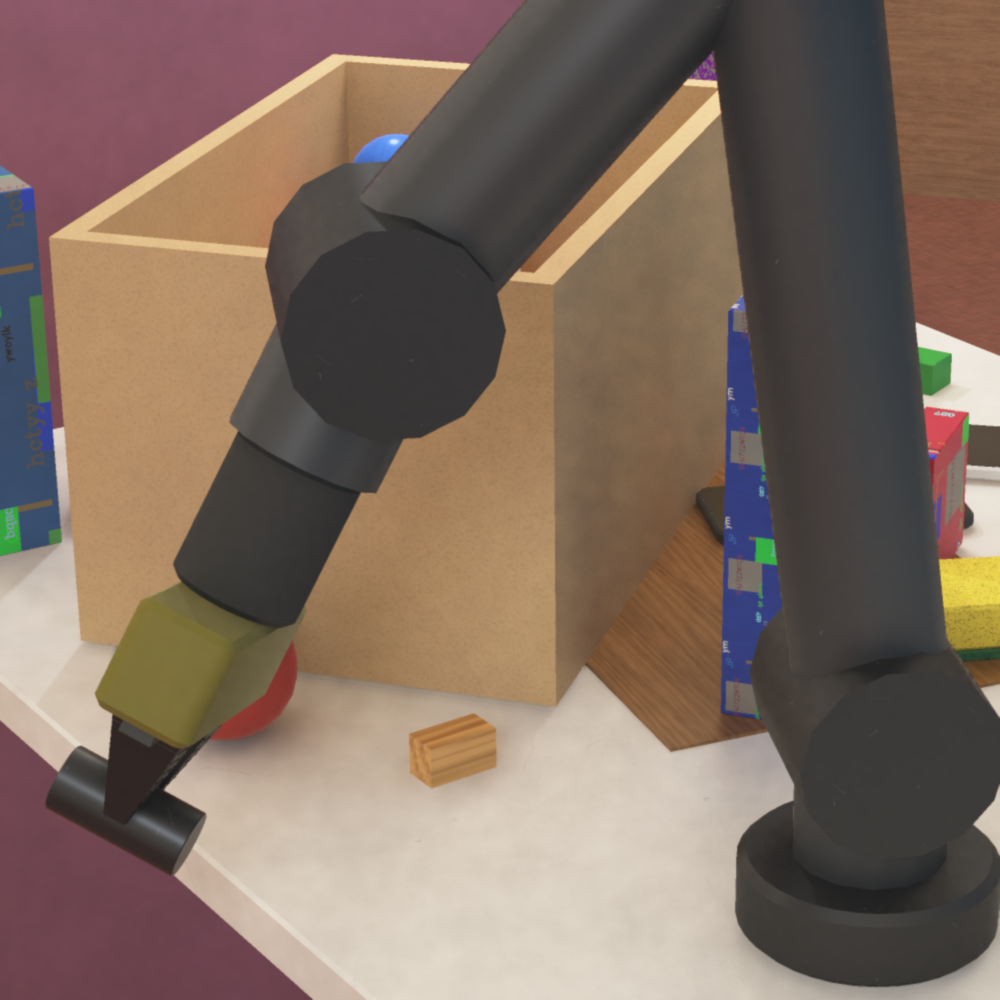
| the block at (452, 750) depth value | 134 centimeters |
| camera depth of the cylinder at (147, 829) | 114 centimeters |
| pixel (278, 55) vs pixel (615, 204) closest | Pixel (615, 204) |
